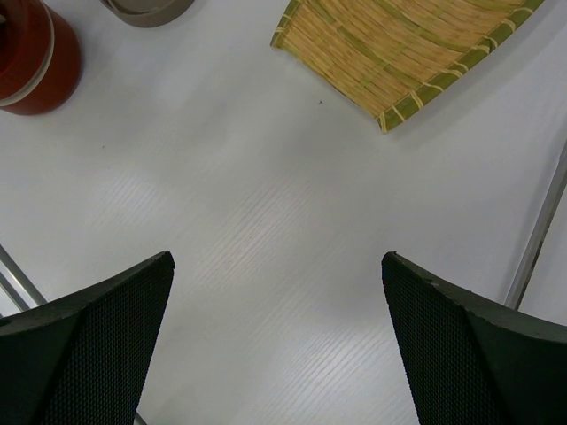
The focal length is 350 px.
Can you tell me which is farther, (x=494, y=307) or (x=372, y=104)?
(x=372, y=104)

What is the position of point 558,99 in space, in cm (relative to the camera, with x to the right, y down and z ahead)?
(21.6, -9.1, 26.9)

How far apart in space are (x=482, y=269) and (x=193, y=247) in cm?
24.6

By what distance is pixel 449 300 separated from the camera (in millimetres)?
94

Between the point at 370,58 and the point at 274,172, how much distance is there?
12.3cm

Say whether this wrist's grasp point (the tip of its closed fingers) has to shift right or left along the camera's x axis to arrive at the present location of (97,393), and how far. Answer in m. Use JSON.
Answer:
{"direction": "left", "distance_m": 0.045}

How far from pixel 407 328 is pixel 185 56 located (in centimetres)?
31.9

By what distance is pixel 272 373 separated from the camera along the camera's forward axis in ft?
0.988

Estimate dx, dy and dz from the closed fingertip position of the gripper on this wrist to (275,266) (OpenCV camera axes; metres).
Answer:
(-0.004, 0.025, 0.157)

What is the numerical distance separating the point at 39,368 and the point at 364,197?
25.8cm

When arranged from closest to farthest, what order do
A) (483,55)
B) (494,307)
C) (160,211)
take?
1. (494,307)
2. (483,55)
3. (160,211)

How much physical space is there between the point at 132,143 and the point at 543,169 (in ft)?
1.185

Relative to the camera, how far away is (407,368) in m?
0.122

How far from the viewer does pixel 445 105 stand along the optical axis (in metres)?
0.286

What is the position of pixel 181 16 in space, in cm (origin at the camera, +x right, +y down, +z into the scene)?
(-10.0, -19.6, 33.8)

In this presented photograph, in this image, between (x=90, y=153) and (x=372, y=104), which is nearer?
(x=372, y=104)

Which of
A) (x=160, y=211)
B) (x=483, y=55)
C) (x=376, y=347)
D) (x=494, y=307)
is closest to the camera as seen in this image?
(x=494, y=307)

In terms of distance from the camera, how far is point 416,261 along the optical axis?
28.3 centimetres

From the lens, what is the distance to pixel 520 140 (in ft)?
0.896

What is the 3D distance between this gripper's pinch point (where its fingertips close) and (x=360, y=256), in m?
0.159

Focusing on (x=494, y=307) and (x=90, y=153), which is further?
(x=90, y=153)

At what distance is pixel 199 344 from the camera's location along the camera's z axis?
0.315 meters

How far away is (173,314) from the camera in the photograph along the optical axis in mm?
322

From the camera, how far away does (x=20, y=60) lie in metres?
0.298

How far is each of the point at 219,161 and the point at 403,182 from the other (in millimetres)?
164

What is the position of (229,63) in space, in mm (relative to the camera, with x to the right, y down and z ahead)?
(-50, -143, 325)

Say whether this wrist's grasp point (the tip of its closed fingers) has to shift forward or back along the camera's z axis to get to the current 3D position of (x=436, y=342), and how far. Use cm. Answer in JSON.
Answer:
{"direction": "back", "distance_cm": 4.9}
